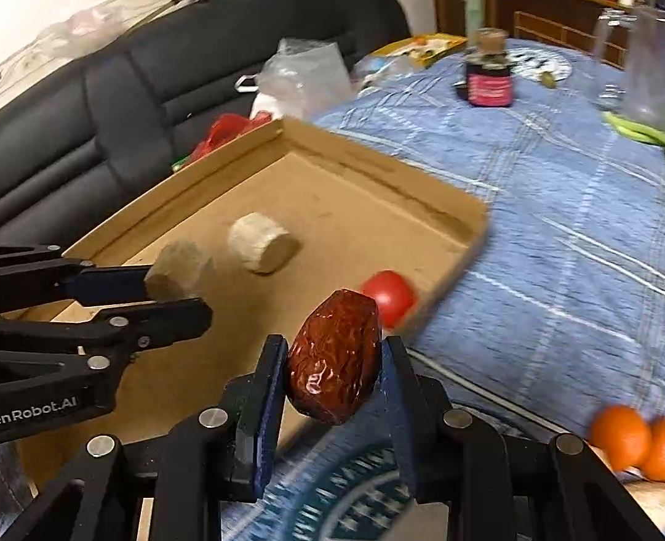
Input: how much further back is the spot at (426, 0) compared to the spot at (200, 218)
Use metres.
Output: I'd say 0.976 meters.
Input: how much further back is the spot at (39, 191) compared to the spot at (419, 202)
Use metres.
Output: I'd say 0.523 meters.
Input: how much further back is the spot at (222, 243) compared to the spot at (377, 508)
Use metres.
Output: I'd say 0.119 meters.
